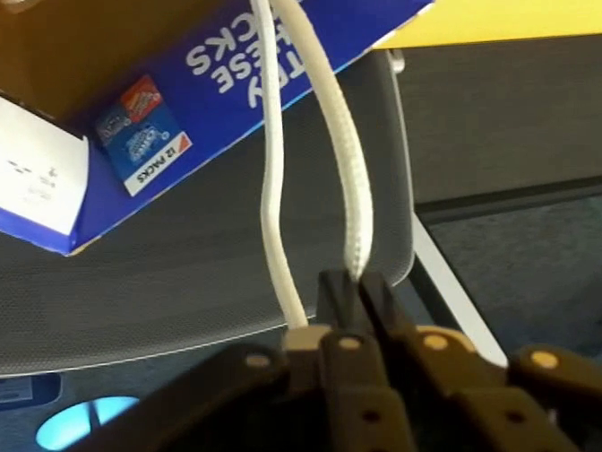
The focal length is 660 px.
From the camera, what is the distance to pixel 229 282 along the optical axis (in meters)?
0.611

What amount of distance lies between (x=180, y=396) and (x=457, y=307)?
8.684ft

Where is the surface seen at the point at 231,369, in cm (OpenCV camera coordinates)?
(-1.2, 2.5, 11.6)

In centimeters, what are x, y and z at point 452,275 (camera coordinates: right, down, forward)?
(61.3, 20.3, 276.1)

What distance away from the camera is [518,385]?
122 mm

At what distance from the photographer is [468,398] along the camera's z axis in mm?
105

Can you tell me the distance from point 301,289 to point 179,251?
0.400 feet

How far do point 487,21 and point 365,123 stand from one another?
0.174 metres

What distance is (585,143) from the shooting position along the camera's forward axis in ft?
9.840

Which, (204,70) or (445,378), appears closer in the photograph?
(445,378)

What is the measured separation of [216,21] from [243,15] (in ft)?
0.059

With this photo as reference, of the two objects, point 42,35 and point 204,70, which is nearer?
point 204,70

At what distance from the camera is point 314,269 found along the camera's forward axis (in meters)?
0.633

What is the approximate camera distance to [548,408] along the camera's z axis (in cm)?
11.9

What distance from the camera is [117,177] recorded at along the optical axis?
366 millimetres

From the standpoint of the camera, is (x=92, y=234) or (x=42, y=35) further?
(x=42, y=35)

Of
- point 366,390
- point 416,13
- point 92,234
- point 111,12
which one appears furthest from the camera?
point 111,12

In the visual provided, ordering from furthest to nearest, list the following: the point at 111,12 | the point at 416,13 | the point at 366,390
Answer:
1. the point at 111,12
2. the point at 416,13
3. the point at 366,390

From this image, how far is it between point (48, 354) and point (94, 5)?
0.913 ft

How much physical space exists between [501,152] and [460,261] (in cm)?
76.0

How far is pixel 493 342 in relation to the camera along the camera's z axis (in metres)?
2.596

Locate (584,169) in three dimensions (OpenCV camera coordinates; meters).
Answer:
(1.305, -0.260, 3.200)

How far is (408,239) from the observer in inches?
25.54
